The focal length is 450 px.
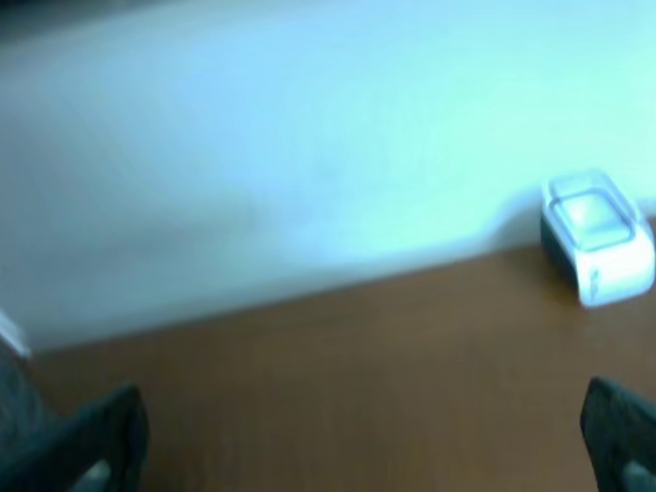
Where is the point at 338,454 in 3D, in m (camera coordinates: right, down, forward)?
(0.010, 0.200, 0.425)

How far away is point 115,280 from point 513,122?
57.2 centimetres

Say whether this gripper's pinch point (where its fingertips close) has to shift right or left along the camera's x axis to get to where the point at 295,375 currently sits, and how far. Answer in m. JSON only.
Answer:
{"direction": "left", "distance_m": 0.044}

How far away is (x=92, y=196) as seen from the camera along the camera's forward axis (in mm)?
575

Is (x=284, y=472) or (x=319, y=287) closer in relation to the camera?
(x=284, y=472)

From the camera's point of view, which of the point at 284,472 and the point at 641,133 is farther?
the point at 641,133

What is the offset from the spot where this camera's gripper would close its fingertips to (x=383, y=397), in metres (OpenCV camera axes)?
(0.051, 0.125, 0.367)

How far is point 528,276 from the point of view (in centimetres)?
53.7

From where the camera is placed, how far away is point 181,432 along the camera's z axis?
50.0 cm

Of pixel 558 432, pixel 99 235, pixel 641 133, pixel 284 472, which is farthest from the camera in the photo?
pixel 99 235

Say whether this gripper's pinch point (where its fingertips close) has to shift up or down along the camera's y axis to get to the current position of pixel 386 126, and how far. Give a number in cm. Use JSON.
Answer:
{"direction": "up", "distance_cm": 17.5}

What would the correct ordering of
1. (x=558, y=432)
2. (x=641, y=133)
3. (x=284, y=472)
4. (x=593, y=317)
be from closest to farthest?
(x=558, y=432)
(x=284, y=472)
(x=593, y=317)
(x=641, y=133)

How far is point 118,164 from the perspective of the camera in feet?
1.81

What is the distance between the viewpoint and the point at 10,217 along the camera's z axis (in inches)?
23.34

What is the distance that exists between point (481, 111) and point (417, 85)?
85 mm

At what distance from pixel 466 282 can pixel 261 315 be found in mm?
280

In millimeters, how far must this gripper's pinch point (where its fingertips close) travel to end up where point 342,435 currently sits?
378

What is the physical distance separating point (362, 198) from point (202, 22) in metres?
0.27

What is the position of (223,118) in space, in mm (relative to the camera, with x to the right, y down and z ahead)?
(-118, -146, 518)

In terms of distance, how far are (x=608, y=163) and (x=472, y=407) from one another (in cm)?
37.0

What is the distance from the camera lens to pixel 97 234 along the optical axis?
605 millimetres

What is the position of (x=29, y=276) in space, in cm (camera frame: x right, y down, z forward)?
(-40.9, 4.2, 64.4)

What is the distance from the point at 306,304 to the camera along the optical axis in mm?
613

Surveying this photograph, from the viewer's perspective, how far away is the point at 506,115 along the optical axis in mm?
511

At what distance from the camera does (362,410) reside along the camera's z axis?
455mm

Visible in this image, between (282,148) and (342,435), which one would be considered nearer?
(342,435)

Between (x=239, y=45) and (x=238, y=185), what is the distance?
0.16 m
